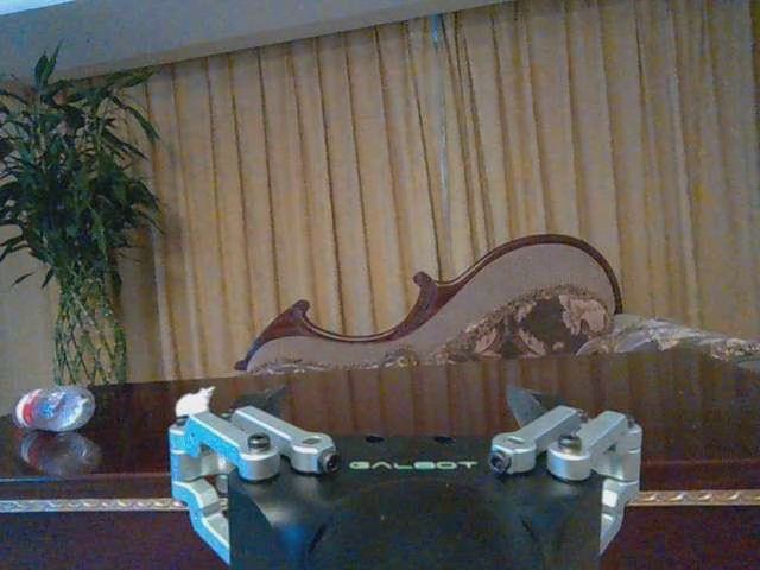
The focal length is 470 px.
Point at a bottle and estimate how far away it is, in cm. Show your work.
Location: (54, 409)
Opposite edges: (54, 386), (54, 432)
Size in pixels = 432 - 386 = 46 px
True size: about 6.6 cm
Distance = focal length * true size / size in pixels = 470 * 6.6 / 46 = 67.4 cm
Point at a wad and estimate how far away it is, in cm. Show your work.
Location: (196, 401)
Opposite edges: (174, 408), (211, 397)
Size in pixels = sqrt((211 - 174)^2 + (408 - 397)^2) = 39 px
True size: about 5.2 cm
Distance = focal length * true size / size in pixels = 470 * 5.2 / 39 = 62.7 cm
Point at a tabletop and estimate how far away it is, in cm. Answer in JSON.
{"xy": [475, 387], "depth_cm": 68.3}
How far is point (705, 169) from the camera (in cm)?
234.6
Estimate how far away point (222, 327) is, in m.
2.779
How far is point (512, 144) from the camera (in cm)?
248.9
